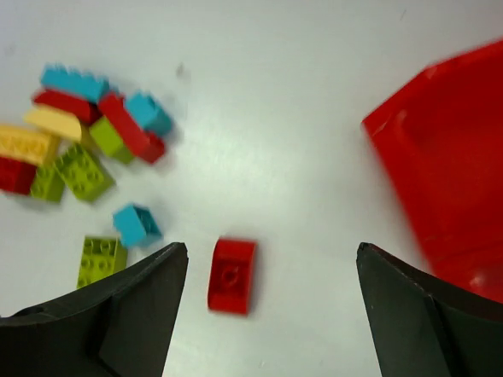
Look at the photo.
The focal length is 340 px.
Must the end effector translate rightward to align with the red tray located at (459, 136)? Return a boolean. true
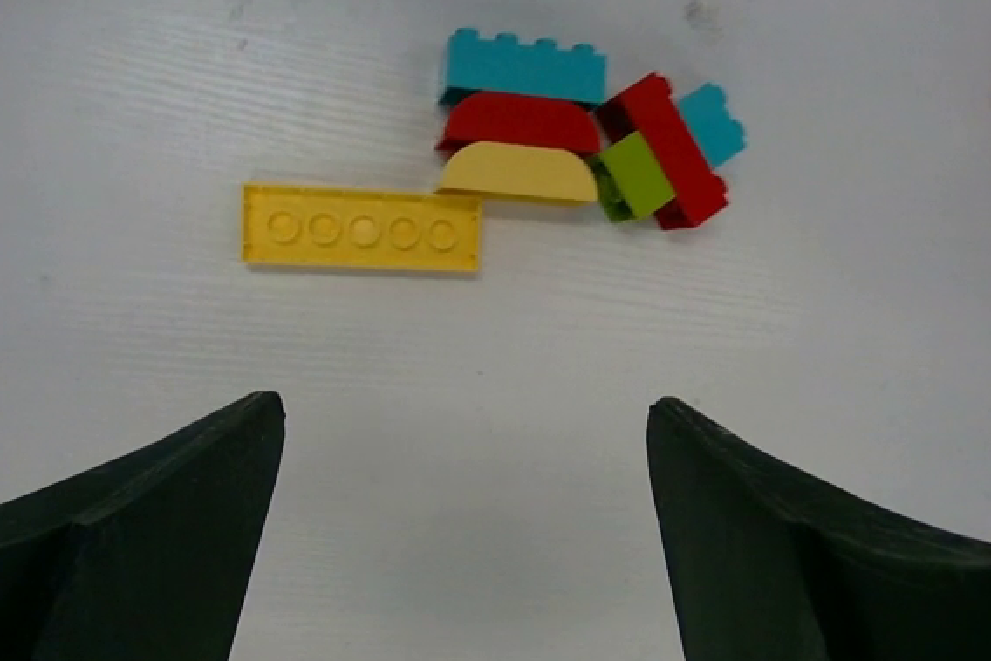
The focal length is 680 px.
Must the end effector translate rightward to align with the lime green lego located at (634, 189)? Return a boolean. true
